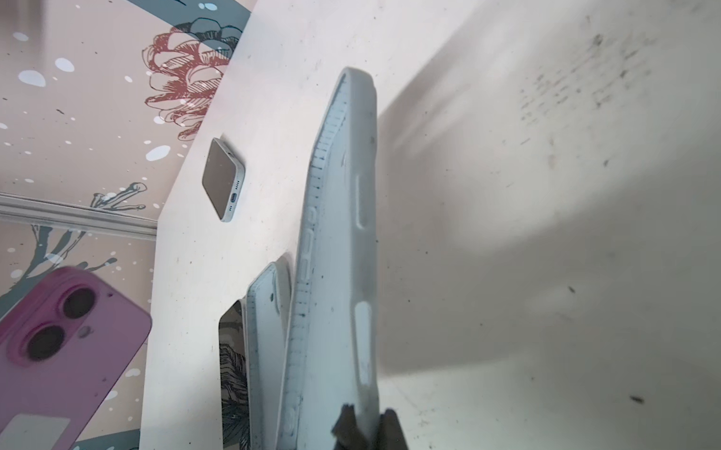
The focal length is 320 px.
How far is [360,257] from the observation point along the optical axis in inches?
3.87

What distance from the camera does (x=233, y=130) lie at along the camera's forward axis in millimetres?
471

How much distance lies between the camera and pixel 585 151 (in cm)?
12.2

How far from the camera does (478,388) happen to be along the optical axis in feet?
0.449

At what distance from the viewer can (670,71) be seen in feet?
0.351

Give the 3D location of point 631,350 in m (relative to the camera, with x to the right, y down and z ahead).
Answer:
(0.089, 0.039, 0.101)

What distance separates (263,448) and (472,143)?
0.275m

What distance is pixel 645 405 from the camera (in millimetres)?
96

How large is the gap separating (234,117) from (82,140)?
400mm

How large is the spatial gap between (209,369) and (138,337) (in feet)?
0.784

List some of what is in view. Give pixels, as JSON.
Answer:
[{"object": "purple phone", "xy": [28, 381]}, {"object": "pale blue case", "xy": [340, 238]}]

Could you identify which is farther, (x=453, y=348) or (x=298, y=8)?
(x=298, y=8)

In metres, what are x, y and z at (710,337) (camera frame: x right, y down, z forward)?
(0.102, 0.031, 0.088)

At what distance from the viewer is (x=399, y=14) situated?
0.225 meters

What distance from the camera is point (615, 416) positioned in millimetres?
101

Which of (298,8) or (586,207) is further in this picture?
(298,8)

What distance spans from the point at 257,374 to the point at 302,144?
0.668 ft

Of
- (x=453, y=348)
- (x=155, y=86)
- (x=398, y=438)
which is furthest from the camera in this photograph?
(x=155, y=86)
